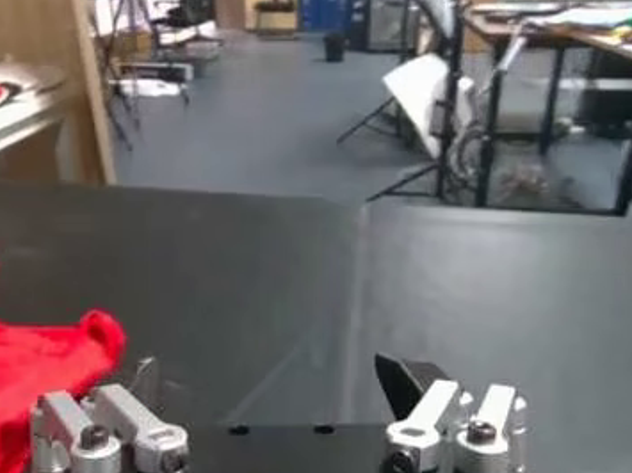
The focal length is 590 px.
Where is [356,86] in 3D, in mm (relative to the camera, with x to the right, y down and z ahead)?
(314, -1201, 4753)

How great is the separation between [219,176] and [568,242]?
99.71 inches

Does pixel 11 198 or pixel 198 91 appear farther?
pixel 198 91

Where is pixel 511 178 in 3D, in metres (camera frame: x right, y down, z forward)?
(0.889, -0.266, 2.827)

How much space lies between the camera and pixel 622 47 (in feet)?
4.76

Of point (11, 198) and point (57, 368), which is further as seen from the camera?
point (11, 198)

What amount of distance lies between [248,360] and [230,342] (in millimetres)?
24

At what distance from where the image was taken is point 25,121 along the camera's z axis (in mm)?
1027

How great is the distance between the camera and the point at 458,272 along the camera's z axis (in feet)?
1.59

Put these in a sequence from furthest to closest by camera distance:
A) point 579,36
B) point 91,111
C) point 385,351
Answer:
1. point 579,36
2. point 91,111
3. point 385,351

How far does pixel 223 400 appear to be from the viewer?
0.35 metres

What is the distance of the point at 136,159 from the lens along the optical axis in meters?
3.17

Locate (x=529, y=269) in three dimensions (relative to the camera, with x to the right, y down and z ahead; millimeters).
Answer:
(169, 26, 493)

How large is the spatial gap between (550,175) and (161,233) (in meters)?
2.71

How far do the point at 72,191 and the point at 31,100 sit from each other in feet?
1.82

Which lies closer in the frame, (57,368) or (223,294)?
(57,368)

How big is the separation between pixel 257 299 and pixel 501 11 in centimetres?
238.1

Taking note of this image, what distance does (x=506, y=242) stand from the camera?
1.752ft

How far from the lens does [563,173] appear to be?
2958 mm

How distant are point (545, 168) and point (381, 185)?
83.5 centimetres

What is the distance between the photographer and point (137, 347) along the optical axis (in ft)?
1.28

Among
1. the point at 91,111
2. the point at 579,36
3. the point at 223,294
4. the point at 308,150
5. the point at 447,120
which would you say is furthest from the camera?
the point at 308,150

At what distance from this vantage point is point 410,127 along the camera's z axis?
349.6cm
